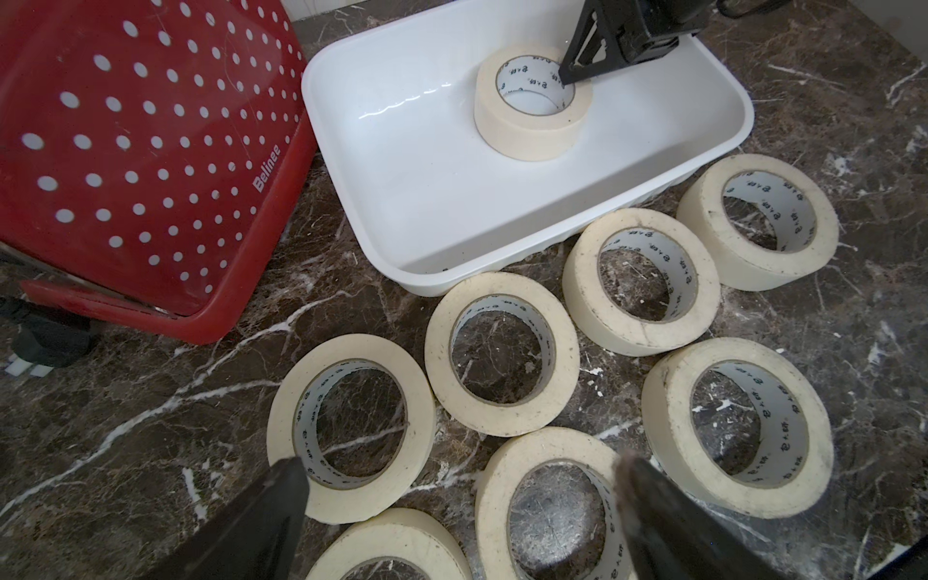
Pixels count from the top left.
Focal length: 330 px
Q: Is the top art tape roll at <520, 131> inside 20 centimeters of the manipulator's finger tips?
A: no
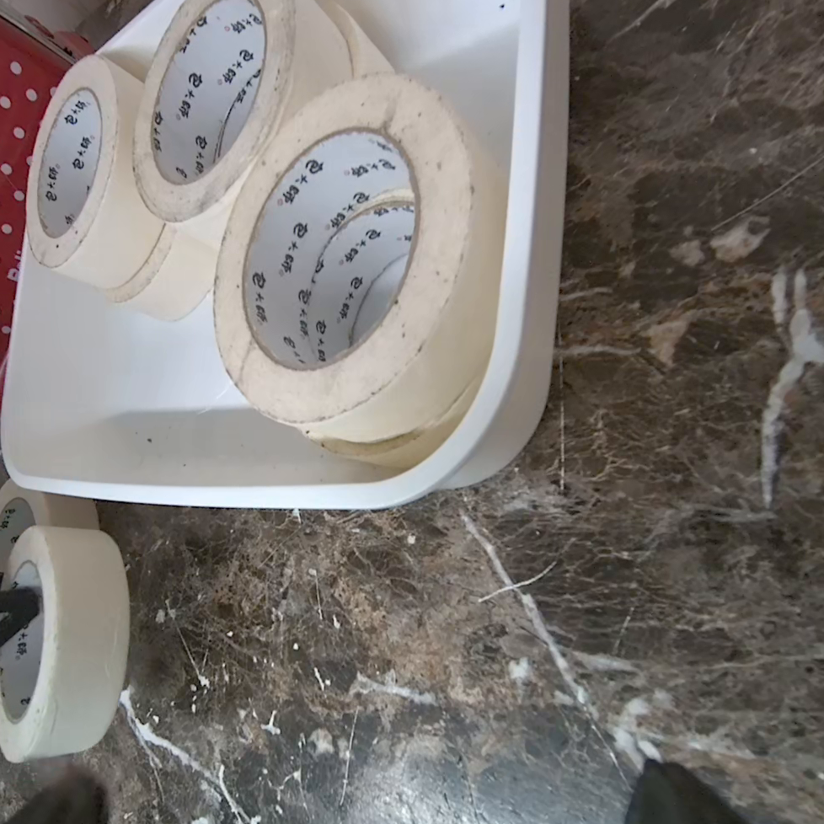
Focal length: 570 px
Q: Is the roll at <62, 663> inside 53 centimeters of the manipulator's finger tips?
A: yes
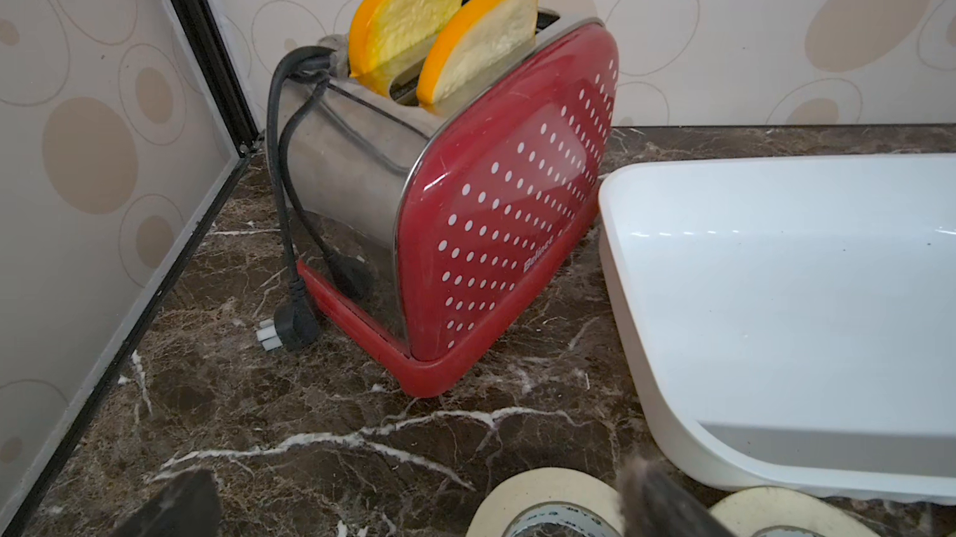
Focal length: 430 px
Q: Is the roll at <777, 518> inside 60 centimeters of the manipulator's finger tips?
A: yes
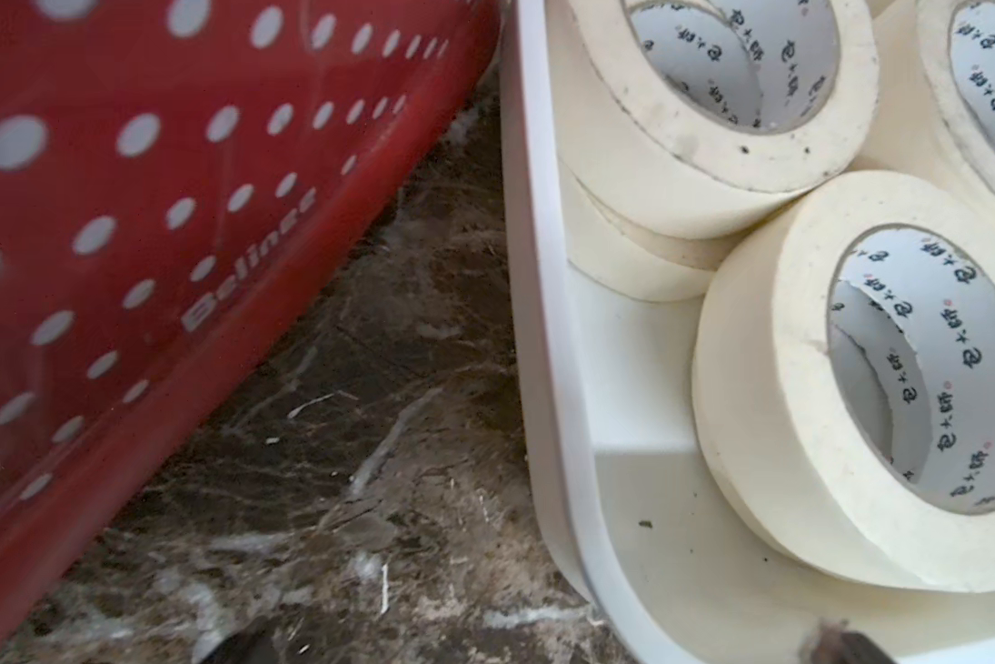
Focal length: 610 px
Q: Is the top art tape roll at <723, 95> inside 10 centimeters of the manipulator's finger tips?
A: no
